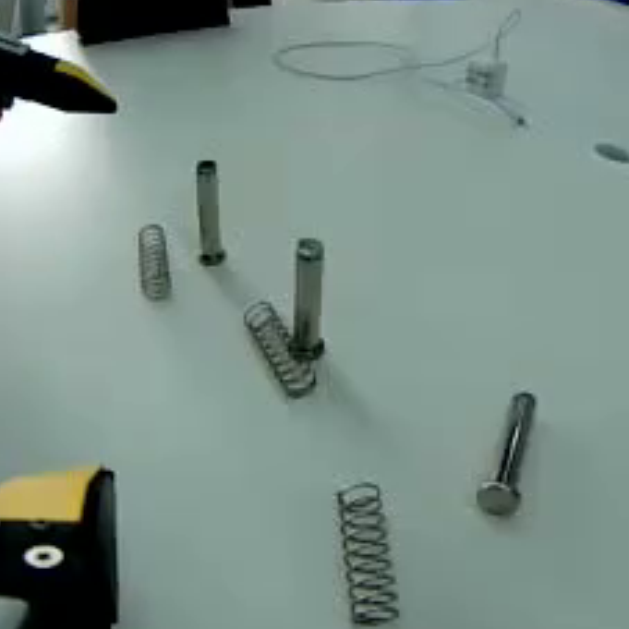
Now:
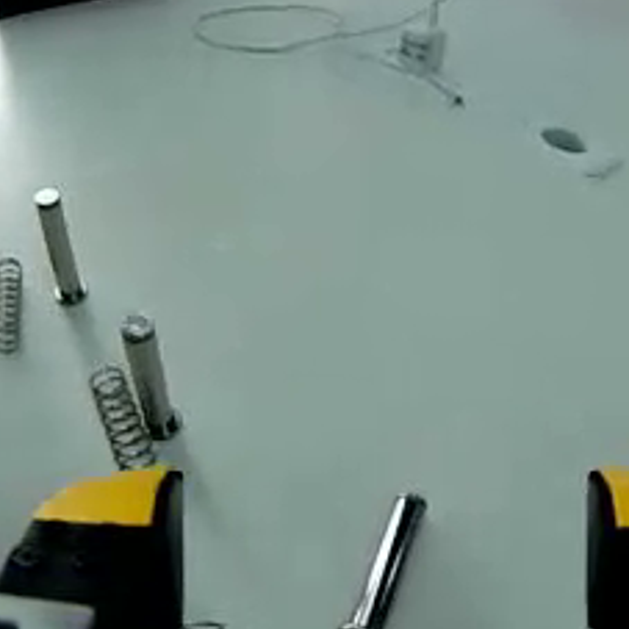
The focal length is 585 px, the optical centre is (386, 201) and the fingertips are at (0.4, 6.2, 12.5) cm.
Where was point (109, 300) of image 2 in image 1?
[247, 261]
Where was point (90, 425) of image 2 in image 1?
[245, 352]
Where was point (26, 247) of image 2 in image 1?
[161, 222]
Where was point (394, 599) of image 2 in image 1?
[520, 466]
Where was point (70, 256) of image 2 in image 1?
[215, 219]
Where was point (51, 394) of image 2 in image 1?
[201, 333]
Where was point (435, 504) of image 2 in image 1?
[541, 404]
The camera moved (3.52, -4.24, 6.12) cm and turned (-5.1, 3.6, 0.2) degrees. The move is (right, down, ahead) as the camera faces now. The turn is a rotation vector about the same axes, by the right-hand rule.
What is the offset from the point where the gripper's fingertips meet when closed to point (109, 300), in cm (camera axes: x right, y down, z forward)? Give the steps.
Same point in image 1: (247, 261)
Lens distortion: too large to triangulate
Depth by eye ~ 25.5 cm
Right of the camera ~ -13.3 cm
Down from the camera ~ 4.7 cm
From the fingertips = (right, down, depth) - fingertips = (-13.3, 4.7, 25.5) - (0.4, 6.2, 12.5) = (-13.7, -1.5, 13.0) cm
Would the fingertips close on that exact spot? no
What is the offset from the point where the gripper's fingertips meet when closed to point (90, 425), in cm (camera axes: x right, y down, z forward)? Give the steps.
Same point in image 1: (245, 352)
Lens distortion: too large to triangulate
Depth by eye ~ 19.7 cm
Right of the camera ~ -11.7 cm
Down from the camera ~ 8.8 cm
From the fingertips = (right, down, depth) - fingertips = (-11.7, 8.8, 19.7) - (0.4, 6.2, 12.5) = (-12.1, 2.6, 7.2) cm
Would the fingertips close on that exact spot? no
